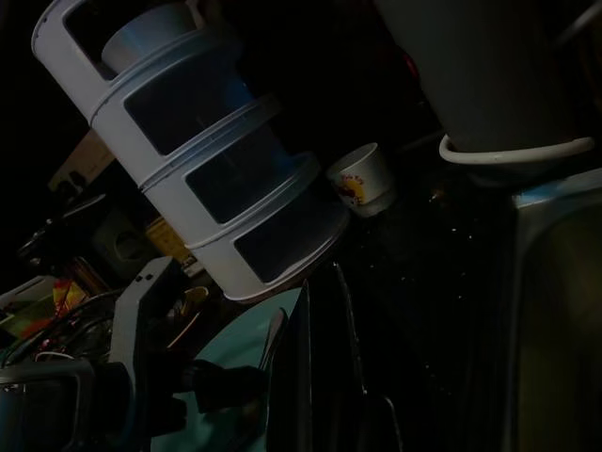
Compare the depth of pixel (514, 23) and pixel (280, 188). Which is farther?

Pixel (280, 188)

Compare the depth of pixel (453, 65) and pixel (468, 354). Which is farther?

Pixel (453, 65)

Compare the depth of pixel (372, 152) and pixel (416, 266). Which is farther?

Pixel (372, 152)

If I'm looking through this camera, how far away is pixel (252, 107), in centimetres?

46.2 cm

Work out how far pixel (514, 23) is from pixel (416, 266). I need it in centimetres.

23.1 cm

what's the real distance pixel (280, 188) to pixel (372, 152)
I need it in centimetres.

13.6 cm

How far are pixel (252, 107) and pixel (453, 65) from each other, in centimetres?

23.0 cm

